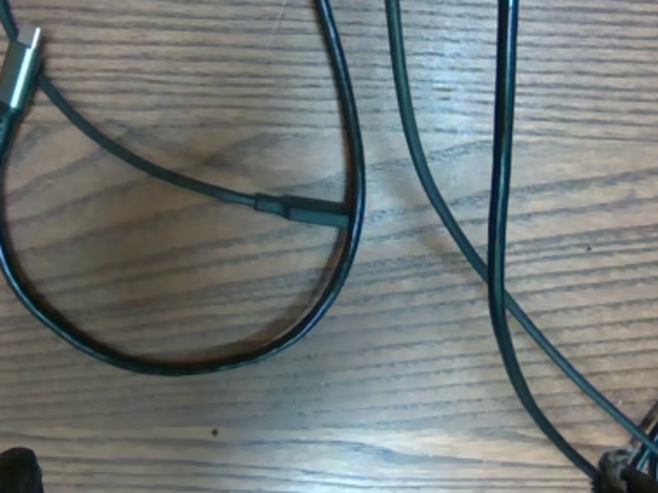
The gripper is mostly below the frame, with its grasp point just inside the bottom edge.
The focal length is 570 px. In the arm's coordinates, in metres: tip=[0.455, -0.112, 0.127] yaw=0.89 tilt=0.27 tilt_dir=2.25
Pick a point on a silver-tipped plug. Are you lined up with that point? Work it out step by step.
Silver-tipped plug: pixel (21, 58)
Going straight down, the gripper lands at: (301, 307)
Error right in the picture ≈ -0.096 m
Error up in the picture ≈ 0.090 m
Picture right, in the arm's axes = (cos(yaw), sin(yaw)) = (cos(0.89), sin(0.89)) = (0.629, 0.777)
Picture up, in the arm's axes = (-sin(yaw), cos(yaw)) = (-0.777, 0.629)
Move = error right · picture right + error up · picture up = -0.096 · (0.629, 0.777) + 0.090 · (-0.777, 0.629) = (-0.130, -0.018) m
Target = tip + move = (0.455, -0.112) + (-0.130, -0.018) = (0.325, -0.130) m
Distance to move = √((-0.130)² + (-0.018)²) = 0.131 m
Lined up (within 0.02 m)? 0.131 ≥ 0.02, so no
